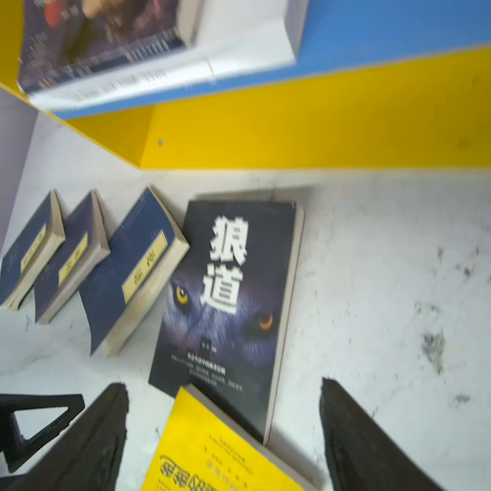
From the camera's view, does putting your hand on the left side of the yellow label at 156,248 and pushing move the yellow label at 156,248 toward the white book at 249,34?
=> yes
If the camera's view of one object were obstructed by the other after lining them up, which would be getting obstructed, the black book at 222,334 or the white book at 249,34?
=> the black book
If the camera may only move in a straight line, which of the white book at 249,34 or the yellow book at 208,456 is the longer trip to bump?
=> the yellow book
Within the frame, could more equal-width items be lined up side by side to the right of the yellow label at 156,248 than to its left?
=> yes
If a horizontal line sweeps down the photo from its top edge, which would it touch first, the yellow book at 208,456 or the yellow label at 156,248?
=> the yellow label
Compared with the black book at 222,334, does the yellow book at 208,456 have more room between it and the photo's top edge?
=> yes
